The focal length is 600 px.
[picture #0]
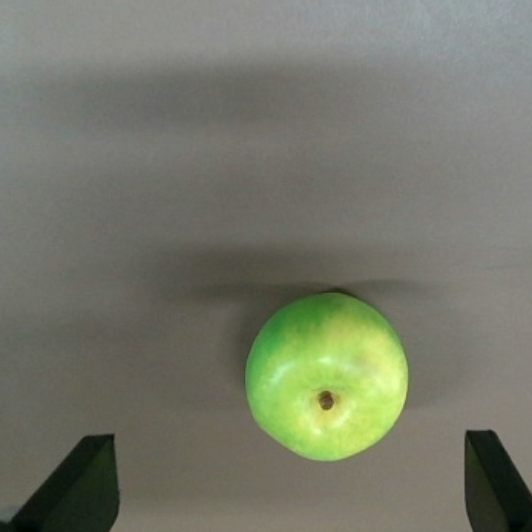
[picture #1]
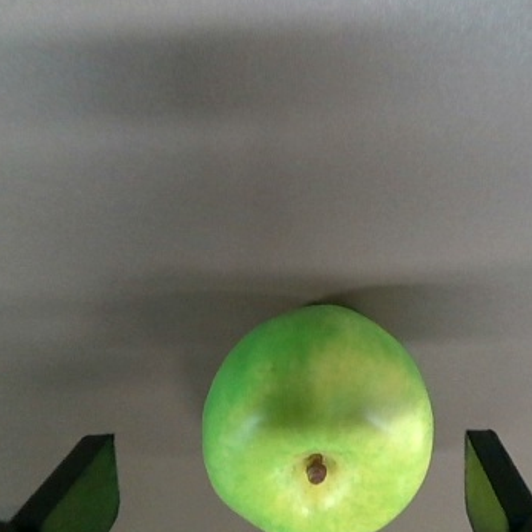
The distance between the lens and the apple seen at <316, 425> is 184 mm.
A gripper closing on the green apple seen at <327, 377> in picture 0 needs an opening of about 78 mm.
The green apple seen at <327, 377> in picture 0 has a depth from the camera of 273 mm.
